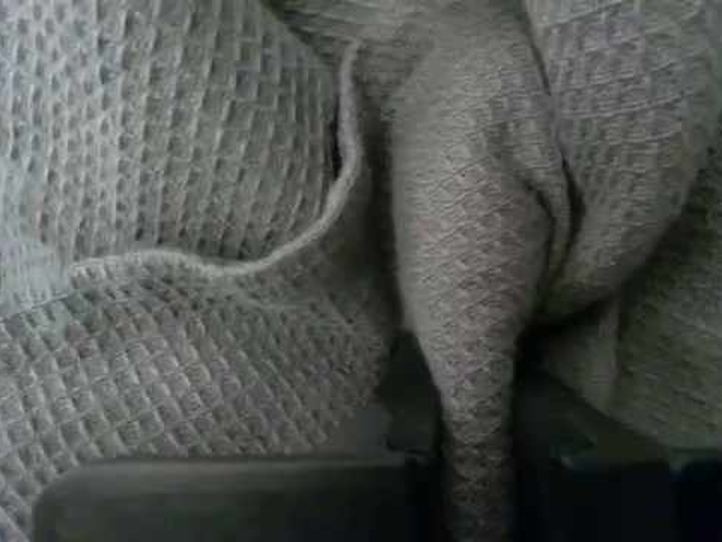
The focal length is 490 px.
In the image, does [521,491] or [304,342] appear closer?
[521,491]

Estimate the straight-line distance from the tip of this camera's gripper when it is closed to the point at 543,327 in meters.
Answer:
0.021

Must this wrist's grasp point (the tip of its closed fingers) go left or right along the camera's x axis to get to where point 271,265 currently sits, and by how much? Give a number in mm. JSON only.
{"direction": "left", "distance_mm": 37}

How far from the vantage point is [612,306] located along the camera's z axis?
9.9 cm

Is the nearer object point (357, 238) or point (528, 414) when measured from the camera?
point (528, 414)

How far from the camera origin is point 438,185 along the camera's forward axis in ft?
0.280

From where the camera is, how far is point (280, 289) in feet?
0.321

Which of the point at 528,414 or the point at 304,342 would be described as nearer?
the point at 528,414

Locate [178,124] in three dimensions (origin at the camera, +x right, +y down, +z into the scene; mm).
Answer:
(-34, -28, 95)

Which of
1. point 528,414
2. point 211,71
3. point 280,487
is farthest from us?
point 211,71

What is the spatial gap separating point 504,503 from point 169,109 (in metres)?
0.090

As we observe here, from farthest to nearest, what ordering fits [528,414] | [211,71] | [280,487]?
[211,71] → [528,414] → [280,487]

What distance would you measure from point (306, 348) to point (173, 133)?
0.159 feet

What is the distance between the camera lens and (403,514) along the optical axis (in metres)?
0.036

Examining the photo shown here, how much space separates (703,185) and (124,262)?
4.78 inches

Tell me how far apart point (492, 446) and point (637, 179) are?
0.168ft

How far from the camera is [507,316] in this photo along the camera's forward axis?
0.263ft

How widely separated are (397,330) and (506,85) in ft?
0.174

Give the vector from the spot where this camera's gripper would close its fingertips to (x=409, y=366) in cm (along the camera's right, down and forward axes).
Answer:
(-1.2, -0.3, -2.3)

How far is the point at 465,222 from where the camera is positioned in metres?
0.082

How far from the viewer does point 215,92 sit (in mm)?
95

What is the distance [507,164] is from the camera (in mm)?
83

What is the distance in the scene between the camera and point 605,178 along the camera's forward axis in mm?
82

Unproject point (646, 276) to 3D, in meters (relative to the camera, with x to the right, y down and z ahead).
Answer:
(0.065, 0.001, 0.104)

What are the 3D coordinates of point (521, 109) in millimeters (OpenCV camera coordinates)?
(28, -28, 82)
